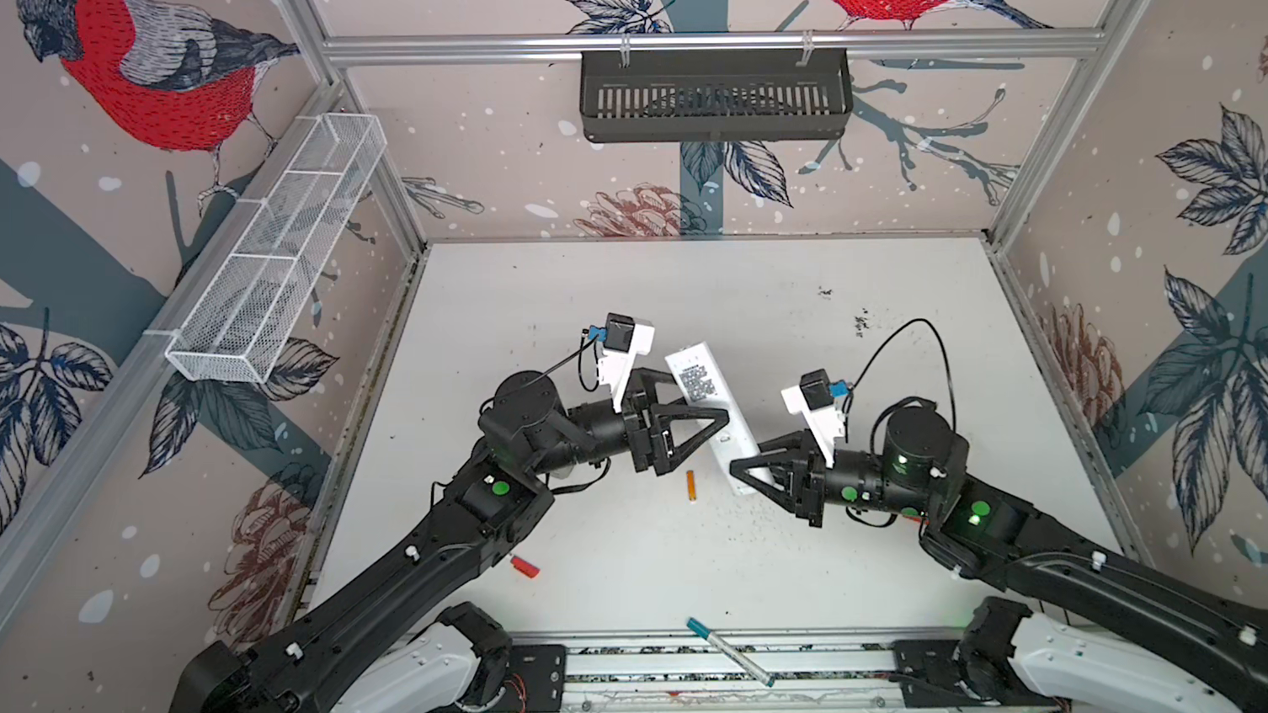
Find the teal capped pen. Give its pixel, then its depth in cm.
(690, 623), 78.7 cm
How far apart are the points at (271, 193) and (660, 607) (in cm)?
75.0
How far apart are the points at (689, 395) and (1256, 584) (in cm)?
71.8
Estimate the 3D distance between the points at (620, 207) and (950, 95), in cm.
64.0
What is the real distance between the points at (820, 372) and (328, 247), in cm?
65.3
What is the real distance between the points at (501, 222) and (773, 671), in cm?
93.4
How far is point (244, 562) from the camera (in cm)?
79.7
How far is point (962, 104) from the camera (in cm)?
106.6
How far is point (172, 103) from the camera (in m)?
0.71
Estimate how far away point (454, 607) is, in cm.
67.5
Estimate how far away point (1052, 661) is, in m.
0.59
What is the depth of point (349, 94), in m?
1.03
